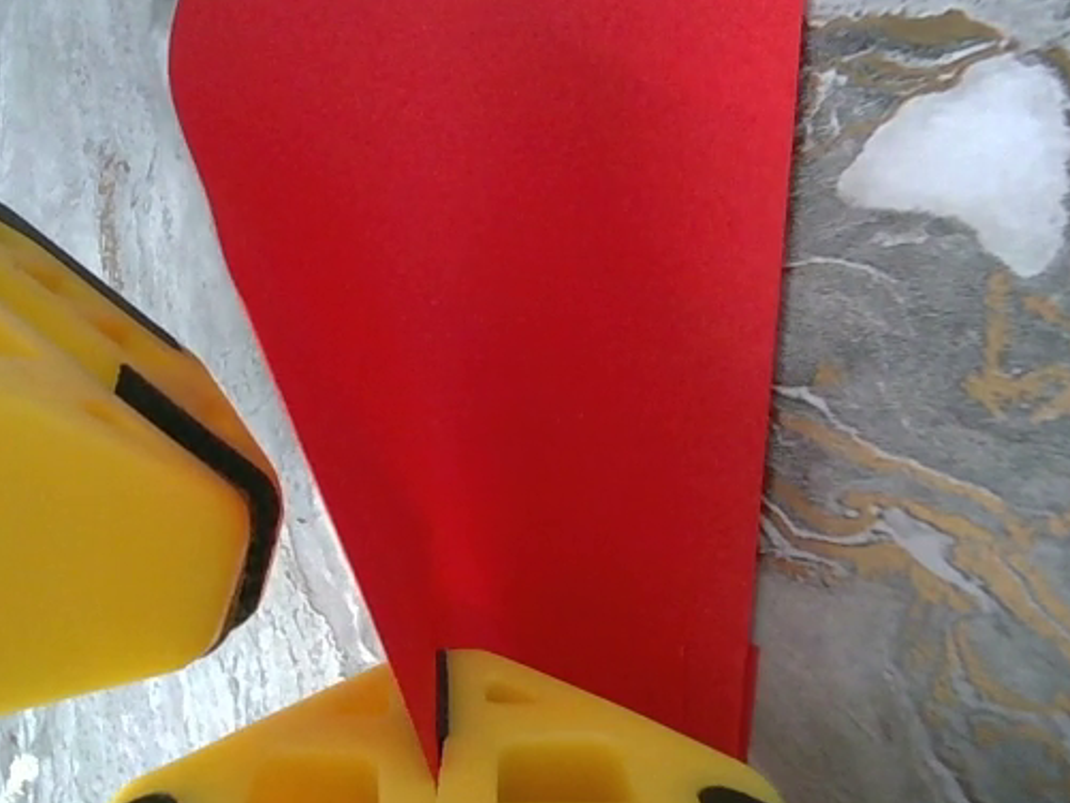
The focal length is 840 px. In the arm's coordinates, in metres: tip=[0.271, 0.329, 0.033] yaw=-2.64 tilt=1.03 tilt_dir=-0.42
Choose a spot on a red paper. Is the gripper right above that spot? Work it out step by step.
Red paper: at (528, 297)
Where the gripper would land: (435, 699)
Offset right in the image ≈ 0.007 m
Offset up in the image ≈ 0.050 m
Image right, in the arm's axes = (cos(yaw), sin(yaw)) = (cos(-2.64), sin(-2.64)) = (-0.877, -0.481)
Image up, in the arm's axes = (-sin(yaw), cos(yaw)) = (0.481, -0.877)
Move = offset right * image right + offset up * image up = 0.007 * (-0.877, -0.481) + 0.050 * (0.481, -0.877) = (0.018, -0.047) m
Goal = tip + move = (0.271, 0.329) + (0.018, -0.047) = (0.289, 0.282) m
Length of the move = sqrt(0.018^2 + (-0.047)^2) = 0.050 m
Lined up (within 0.02 m)? 0.050 >= 0.02, so no
